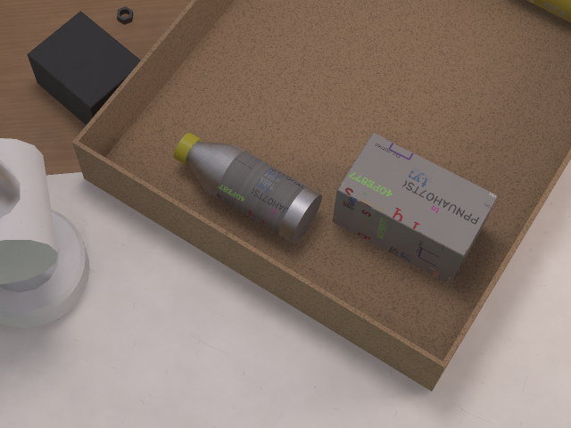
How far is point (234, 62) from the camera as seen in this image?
1.104m

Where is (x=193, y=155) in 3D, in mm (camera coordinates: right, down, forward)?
(-90, -57, 1012)

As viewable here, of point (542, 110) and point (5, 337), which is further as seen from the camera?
point (542, 110)

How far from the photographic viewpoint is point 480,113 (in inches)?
42.69

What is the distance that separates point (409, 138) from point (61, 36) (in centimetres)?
36.8

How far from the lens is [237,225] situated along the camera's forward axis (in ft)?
3.359

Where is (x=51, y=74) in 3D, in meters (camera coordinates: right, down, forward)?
(-0.232, -0.138, 1.031)

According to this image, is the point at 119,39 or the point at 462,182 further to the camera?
the point at 119,39

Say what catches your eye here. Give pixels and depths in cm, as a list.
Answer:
- nut [125, 12]: 112.7 cm

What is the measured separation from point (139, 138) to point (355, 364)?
0.318m

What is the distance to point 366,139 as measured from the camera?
3.504 feet

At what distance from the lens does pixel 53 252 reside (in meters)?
0.863

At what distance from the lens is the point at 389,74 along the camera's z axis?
110.2 centimetres

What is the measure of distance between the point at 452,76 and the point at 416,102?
53mm

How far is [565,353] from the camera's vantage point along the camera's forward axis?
978 millimetres

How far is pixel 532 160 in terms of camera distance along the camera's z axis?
1062 mm

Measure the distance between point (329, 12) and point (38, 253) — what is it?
0.451m
